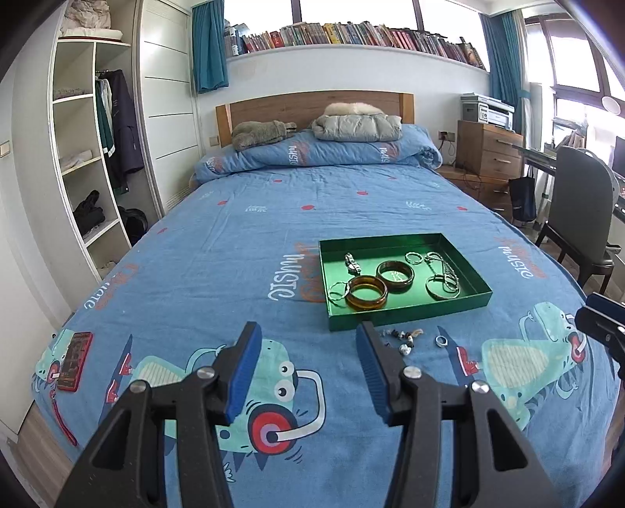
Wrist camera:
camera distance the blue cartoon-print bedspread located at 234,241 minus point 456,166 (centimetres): -102.5
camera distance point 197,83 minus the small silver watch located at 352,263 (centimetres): 92.0
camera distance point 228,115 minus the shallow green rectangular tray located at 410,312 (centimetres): 123.7
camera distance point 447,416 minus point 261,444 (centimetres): -15.7
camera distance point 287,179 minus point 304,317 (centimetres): 74.4
